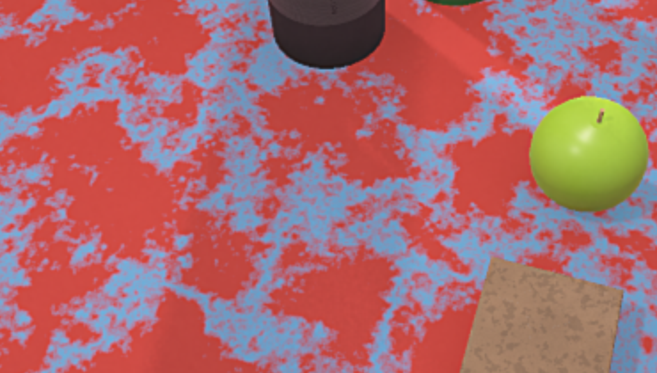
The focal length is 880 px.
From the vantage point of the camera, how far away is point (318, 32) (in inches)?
21.59

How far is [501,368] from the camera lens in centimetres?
42.2

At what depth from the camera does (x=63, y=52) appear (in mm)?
597

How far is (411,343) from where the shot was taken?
465 mm
